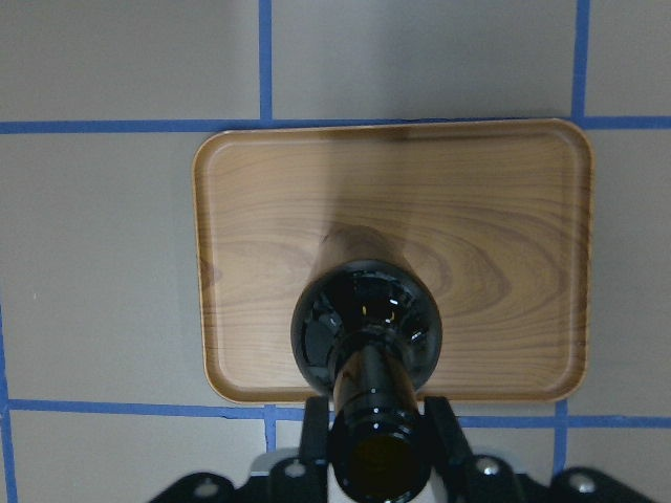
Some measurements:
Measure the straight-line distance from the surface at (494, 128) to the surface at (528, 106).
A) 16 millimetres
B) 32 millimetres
B)
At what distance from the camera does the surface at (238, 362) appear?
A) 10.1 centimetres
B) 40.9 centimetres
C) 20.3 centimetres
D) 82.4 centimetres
B)
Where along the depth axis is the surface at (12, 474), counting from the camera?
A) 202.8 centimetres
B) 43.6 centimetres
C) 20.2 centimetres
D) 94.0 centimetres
B)
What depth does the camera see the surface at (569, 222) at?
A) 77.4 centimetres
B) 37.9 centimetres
B)
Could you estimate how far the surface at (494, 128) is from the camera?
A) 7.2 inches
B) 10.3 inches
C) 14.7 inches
C)
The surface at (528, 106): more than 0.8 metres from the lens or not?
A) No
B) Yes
A)
